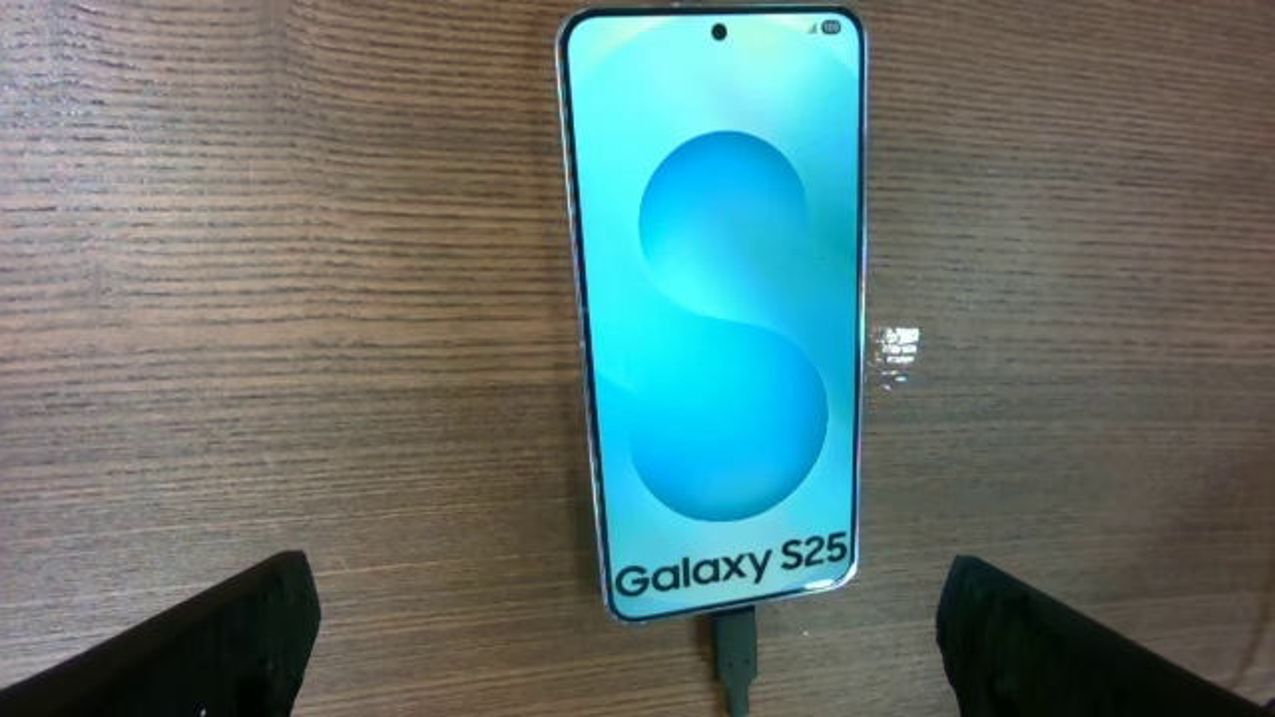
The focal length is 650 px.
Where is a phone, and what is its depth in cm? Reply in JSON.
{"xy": [720, 299], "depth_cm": 15.2}
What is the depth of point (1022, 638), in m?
0.076
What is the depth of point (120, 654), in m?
0.063
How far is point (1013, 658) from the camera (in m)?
0.078
